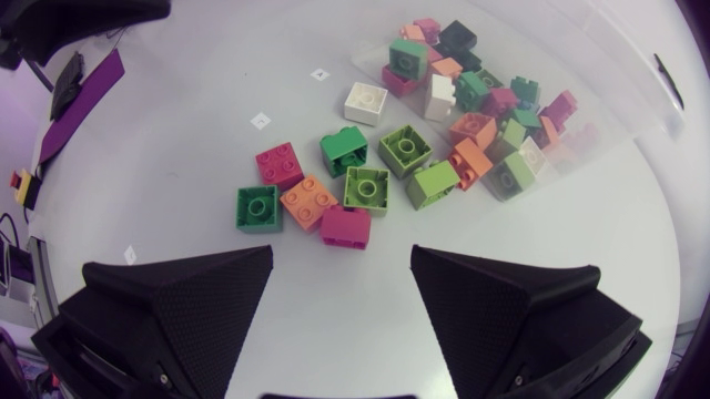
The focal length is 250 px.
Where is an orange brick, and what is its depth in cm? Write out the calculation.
Location: (308, 202)
Edges: (292, 216), (324, 186)
Apparent size = sqrt((324 - 292)^2 + (216 - 186)^2) = 44 px
True size ≈ 3.2 cm
Distance from the camera = focal length * true size / apparent size = 250 * 3.2 / 44 = 18.2 cm
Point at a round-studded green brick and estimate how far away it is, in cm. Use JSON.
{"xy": [255, 207], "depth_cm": 18.4}
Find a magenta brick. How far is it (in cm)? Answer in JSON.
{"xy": [345, 226], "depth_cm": 16.0}
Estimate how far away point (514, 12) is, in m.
0.310
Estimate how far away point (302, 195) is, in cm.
18.2
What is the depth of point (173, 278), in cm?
4.2
